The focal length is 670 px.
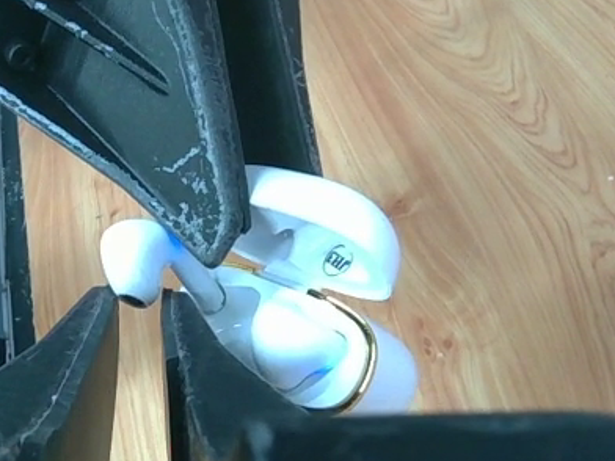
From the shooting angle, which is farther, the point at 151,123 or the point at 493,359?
the point at 493,359

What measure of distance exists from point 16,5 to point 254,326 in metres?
0.09

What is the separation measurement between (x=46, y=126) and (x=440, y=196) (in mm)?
325

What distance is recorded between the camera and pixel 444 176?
0.44 metres

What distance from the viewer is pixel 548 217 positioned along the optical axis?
1.351 feet

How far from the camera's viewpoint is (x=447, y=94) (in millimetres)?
469

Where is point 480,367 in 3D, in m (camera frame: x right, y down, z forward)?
(0.090, 0.074, 0.387)

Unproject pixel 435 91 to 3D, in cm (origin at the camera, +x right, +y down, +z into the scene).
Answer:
(8.2, -9.3, 47.3)

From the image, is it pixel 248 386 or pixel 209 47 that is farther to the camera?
pixel 209 47

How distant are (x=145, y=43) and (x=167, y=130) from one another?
0.77 inches

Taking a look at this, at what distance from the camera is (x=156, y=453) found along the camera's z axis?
0.42 meters

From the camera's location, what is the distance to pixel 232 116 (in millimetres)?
131

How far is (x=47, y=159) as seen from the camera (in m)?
0.58

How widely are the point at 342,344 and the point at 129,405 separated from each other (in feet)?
1.18

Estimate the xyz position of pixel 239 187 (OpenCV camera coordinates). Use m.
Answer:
(-0.013, -0.008, 0.128)

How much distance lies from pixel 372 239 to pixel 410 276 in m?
0.31

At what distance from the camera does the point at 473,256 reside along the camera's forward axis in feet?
1.36

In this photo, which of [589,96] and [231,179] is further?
[589,96]

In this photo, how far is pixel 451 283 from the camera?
413mm

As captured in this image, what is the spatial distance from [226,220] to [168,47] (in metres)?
0.04

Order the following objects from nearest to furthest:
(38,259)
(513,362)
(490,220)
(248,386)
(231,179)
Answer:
1. (248,386)
2. (231,179)
3. (513,362)
4. (490,220)
5. (38,259)

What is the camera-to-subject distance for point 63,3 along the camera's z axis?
144mm

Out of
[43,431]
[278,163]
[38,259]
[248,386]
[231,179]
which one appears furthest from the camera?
[38,259]
